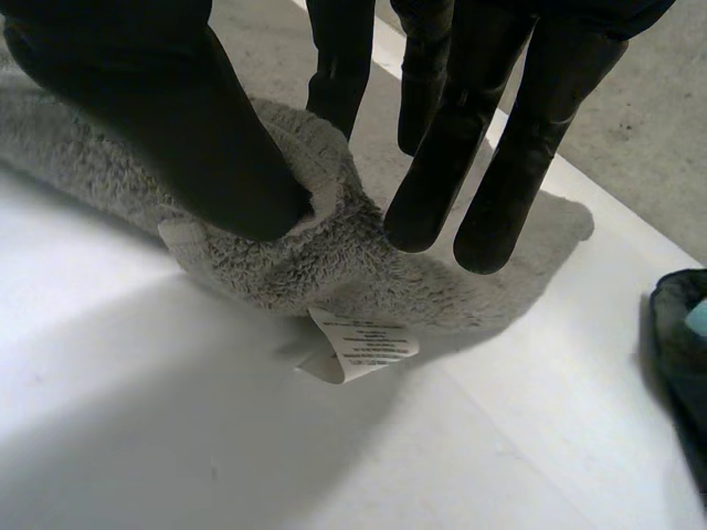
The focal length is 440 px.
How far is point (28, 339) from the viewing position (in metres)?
0.117

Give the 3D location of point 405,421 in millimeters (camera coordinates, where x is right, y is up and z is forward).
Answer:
(20, -57, 154)

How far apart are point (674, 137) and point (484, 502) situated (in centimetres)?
59.0

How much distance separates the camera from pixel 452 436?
0.159 meters

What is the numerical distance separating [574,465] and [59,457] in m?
0.183

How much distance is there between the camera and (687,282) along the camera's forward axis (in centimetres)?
32.1

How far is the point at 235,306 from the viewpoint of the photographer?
15.6cm

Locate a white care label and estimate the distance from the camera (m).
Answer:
[354, 348], 0.161 m

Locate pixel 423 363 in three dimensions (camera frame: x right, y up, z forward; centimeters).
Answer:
(3.0, -4.2, 17.9)

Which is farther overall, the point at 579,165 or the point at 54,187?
the point at 579,165

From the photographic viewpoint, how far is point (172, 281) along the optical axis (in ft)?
0.497

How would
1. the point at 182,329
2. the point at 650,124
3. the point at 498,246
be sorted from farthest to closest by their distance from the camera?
the point at 650,124 > the point at 182,329 > the point at 498,246

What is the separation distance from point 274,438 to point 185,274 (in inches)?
2.62

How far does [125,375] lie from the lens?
0.121 m

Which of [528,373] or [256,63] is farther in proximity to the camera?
[256,63]

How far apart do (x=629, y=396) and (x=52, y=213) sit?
28.3 cm

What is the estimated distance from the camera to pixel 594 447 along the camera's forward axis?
0.629ft

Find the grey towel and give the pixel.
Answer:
(299, 260)

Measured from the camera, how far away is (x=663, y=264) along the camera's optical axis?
0.458m
